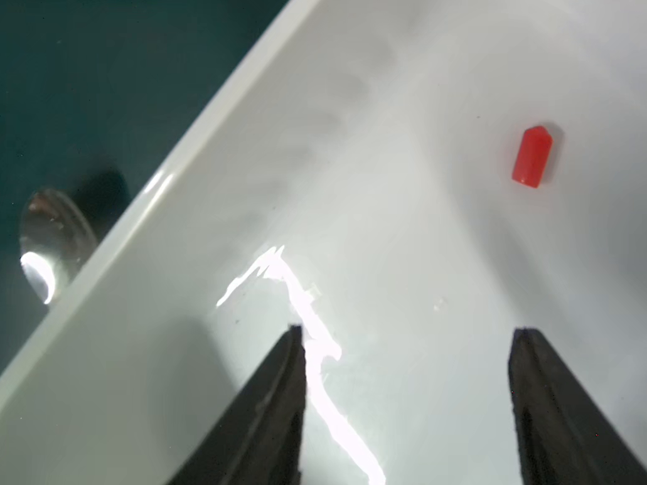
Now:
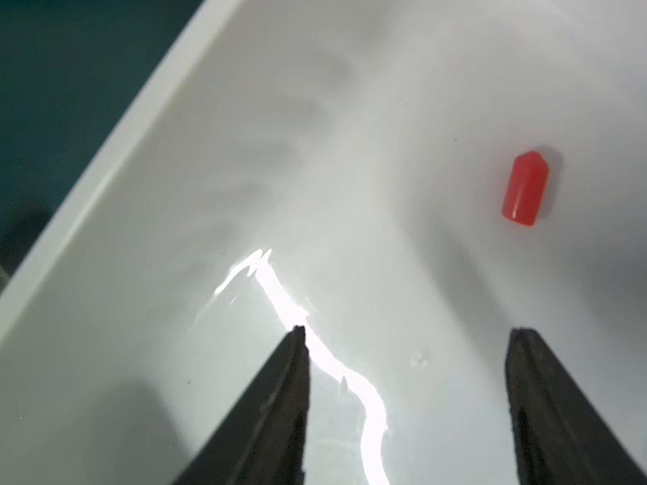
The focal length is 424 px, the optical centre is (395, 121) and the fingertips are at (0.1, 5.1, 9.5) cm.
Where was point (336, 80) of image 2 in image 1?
[381, 65]
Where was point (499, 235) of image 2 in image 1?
[513, 194]
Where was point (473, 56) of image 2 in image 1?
[495, 45]
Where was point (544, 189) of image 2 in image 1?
[547, 158]
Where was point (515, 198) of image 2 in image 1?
[523, 165]
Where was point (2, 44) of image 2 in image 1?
[84, 22]
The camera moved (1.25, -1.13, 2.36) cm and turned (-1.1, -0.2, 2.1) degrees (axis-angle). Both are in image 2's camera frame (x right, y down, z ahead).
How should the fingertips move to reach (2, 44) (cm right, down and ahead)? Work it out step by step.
Same point in image 1: (84, 22)
Lens distortion: small
With the camera's turn undone = (84, 22) rotated by (1.1, 0.2, -2.1) degrees = (81, 25)
Disparity in x = 81 - 2 = 79 px
Pixels from centre = 81 - 395 = -314 px
Depth = (focal length · move right - pixels from centre · move ahead) / disparity = (424 · 1.25 - (-314) · 2.36) / 79 = (530 - (-741.04)) / 79 = 1271.04 / 79 = 16.1 cm
Right of the camera ≈ -15.0 cm
Down from the camera ≈ -2.7 cm
From the fingertips = (right, down, depth) - fingertips = (-15.0, -2.7, 16.1) - (0.1, 5.1, 9.5) = (-15.1, -7.8, 6.6) cm
Between the fingers? no
